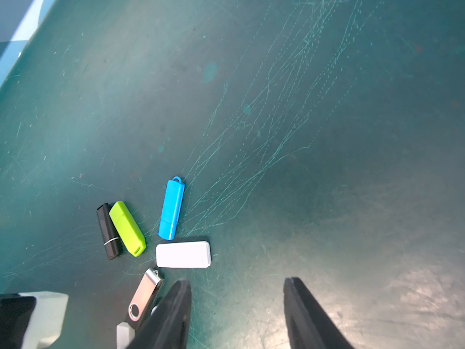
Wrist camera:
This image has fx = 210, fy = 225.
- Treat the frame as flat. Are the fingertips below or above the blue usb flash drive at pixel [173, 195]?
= below
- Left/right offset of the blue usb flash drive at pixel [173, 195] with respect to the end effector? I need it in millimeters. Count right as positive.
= -57
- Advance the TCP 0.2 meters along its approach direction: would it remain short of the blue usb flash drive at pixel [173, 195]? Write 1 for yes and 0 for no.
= 0
